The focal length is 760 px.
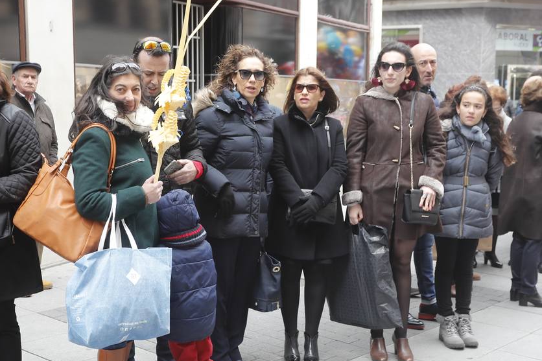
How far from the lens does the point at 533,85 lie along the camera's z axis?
6.79 meters

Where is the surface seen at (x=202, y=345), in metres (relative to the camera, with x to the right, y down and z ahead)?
(-0.37, 0.89, 4.08)

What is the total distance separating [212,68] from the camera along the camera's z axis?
35.3 feet

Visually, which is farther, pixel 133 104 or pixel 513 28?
pixel 513 28

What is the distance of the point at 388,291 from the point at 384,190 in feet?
2.19

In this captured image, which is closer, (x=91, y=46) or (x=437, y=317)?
(x=437, y=317)

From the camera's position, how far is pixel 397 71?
509 centimetres

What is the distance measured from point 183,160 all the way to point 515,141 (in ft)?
12.5

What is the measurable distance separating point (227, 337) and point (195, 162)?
125 centimetres

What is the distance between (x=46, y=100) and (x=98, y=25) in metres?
1.19

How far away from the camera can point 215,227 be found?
15.1 ft

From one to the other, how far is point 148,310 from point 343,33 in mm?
10410

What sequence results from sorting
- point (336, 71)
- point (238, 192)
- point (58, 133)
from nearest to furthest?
point (238, 192) → point (58, 133) → point (336, 71)

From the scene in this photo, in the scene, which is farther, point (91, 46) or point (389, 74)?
point (91, 46)

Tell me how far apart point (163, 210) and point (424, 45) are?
3210 millimetres

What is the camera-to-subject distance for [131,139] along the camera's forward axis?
3.79 meters

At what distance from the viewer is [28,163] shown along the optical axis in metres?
3.73

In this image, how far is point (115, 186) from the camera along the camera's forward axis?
3709 mm

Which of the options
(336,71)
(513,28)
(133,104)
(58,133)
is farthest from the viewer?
(513,28)

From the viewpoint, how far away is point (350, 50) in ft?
44.4

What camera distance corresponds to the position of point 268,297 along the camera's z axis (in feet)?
15.8

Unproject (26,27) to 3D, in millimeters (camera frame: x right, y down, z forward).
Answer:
(-2376, -1485, 7359)

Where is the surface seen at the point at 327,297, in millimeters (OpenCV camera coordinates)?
(395, 827, 5352)
